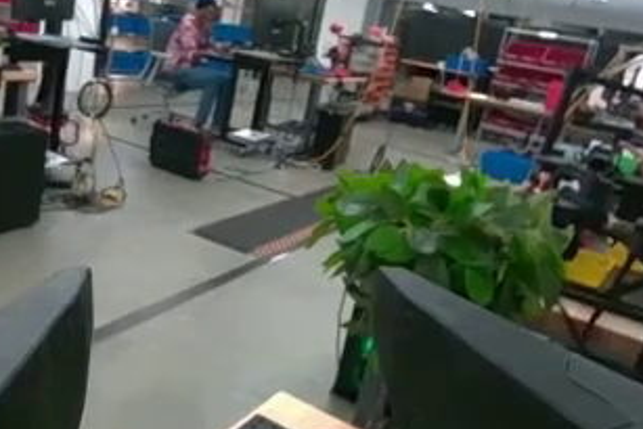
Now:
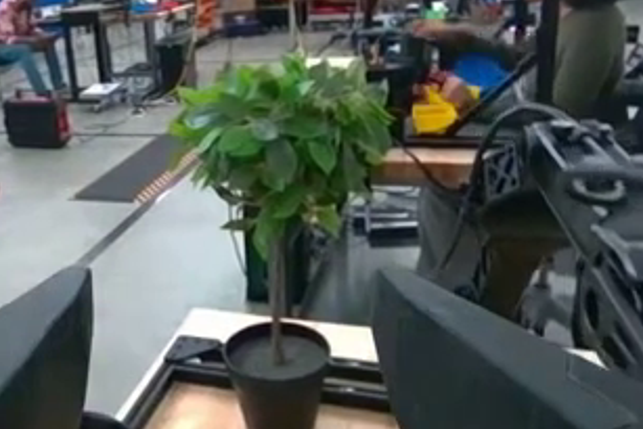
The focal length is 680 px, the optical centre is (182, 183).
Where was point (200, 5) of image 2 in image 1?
[372, 81]
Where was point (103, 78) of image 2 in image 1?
[255, 125]
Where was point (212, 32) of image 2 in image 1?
[376, 111]
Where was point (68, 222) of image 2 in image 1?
[180, 253]
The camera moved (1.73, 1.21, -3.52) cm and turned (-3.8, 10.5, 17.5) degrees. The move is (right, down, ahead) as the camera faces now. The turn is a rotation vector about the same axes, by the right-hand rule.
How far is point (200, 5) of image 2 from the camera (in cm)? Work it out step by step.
Match in image 1: (372, 81)
Lens distortion: small
Without the rotation = (372, 81) rotated by (3.8, -10.5, -17.5) degrees = (201, 5)
Parallax in x = 201 - 200 = 1 px, too small to triangulate
Depth ≈ 541.4 cm
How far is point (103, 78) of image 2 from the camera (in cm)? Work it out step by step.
Match in image 1: (255, 125)
Lens distortion: small
Without the rotation = (255, 125) rotated by (3.8, -10.5, -17.5) degrees = (104, 79)
Parallax in x = 104 - 103 = 1 px, too small to triangulate
Depth ≈ 586.2 cm
